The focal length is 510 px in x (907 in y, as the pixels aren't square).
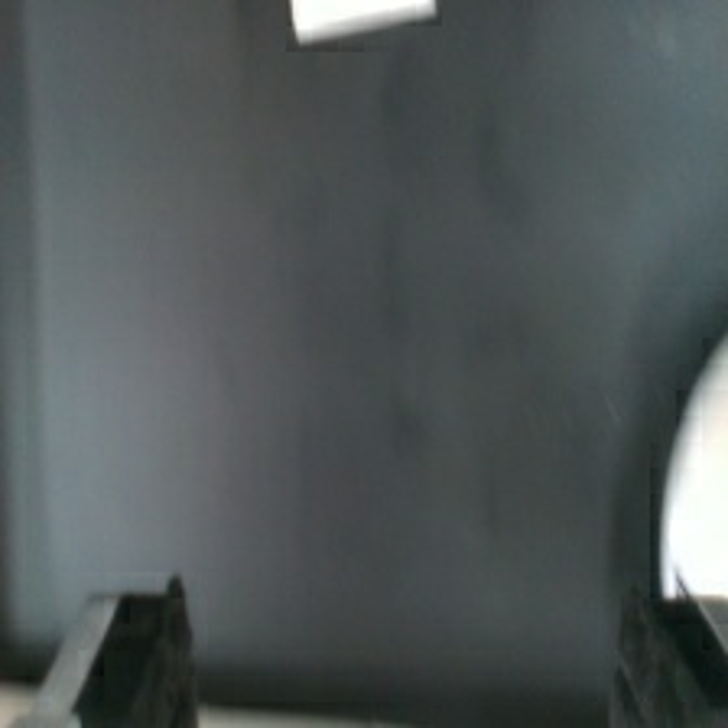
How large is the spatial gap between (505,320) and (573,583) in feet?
0.200

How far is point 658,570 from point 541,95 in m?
0.105

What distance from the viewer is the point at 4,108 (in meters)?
0.170

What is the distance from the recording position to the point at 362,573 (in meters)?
0.188

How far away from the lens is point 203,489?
0.185 m

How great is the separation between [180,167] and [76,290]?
0.146 feet

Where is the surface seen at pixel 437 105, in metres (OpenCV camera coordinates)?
(0.022, -0.046, 0.168)

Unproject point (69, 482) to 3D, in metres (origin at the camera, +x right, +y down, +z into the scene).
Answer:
(-0.108, 0.025, 0.186)

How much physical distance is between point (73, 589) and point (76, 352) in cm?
5.1

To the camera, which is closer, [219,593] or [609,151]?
[609,151]

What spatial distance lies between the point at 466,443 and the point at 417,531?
25 mm

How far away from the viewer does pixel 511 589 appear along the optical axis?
18.7cm

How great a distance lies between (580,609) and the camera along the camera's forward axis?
0.188 m

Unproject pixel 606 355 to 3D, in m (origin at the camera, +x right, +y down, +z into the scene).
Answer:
(0.081, 0.000, 0.177)

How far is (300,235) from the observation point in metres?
0.173

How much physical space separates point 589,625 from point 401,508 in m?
0.073

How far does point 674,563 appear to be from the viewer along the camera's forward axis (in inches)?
7.18

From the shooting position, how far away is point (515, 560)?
186 millimetres

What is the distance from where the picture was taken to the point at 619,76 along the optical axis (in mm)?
166
